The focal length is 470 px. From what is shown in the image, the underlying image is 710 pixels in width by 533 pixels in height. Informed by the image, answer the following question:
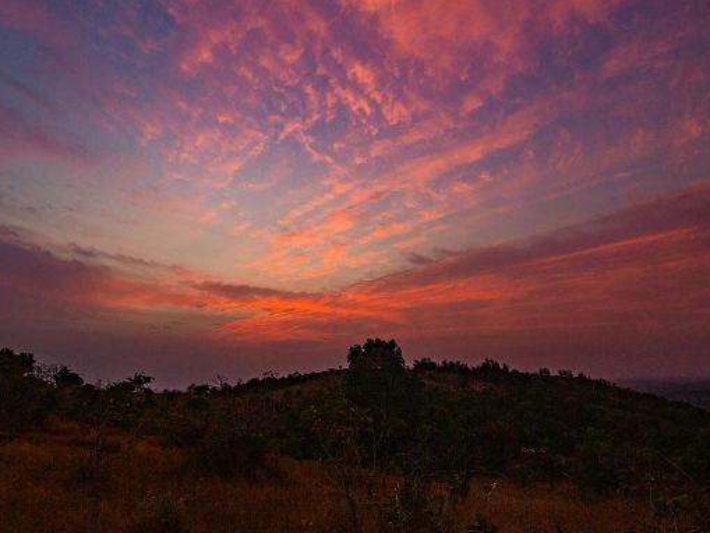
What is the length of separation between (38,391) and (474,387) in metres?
34.2

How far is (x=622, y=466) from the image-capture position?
18.0 metres

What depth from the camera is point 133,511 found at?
399 inches

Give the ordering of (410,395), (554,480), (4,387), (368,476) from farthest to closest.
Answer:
(410,395)
(554,480)
(4,387)
(368,476)

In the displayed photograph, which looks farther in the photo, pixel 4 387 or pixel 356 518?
pixel 4 387

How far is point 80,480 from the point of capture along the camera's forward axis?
1180 centimetres

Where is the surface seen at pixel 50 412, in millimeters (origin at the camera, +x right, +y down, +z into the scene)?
(-14384, 6939, 21017)

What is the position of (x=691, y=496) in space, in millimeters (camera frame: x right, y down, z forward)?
(7926, 5492, 11588)

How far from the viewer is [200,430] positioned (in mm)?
17851

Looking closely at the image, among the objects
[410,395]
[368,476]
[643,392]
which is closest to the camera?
[368,476]

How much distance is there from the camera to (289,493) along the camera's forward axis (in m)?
13.5

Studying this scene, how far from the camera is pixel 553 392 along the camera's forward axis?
3958 centimetres

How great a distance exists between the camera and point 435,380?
143 ft

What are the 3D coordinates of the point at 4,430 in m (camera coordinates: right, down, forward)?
(-13.21, 6.22, 16.64)

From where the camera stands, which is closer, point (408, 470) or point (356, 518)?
point (356, 518)

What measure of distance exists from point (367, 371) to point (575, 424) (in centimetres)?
1373

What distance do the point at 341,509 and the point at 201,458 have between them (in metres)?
5.63

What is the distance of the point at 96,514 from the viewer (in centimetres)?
964

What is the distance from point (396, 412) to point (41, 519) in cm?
2165

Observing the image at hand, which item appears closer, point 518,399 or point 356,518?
point 356,518

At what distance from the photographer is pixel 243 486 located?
13.6 meters

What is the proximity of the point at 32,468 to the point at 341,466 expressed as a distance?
27.3 feet

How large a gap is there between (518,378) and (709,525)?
39.1 m
